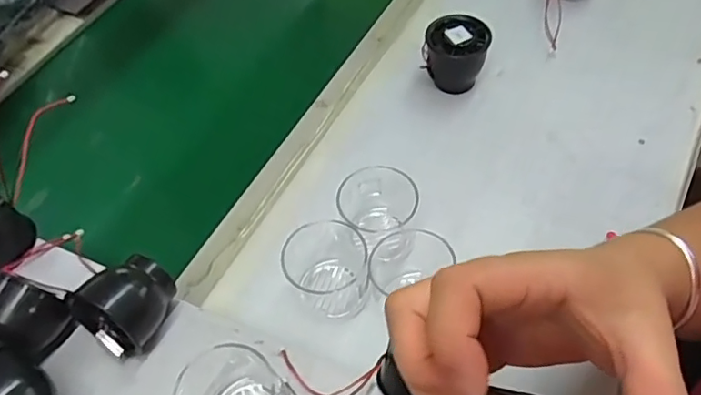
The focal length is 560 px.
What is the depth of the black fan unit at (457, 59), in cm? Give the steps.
Opposite edges: (458, 13), (458, 95)
True size ≈ 7.5 cm
Apparent size = 95 - 13 = 82 px
Depth = focal length * true size / apparent size = 560 * 7.5 / 82 = 51.2 cm
